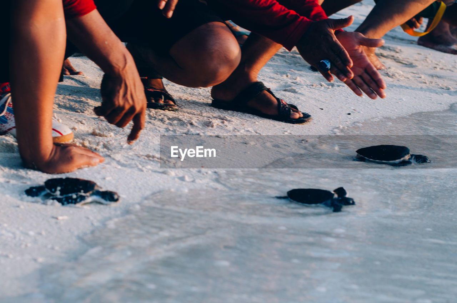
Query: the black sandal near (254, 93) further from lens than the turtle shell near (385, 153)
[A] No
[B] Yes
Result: B
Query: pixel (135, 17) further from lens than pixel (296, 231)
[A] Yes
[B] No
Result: A
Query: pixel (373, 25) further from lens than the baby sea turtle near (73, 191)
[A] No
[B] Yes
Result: B
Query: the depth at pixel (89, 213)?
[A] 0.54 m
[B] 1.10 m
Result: B
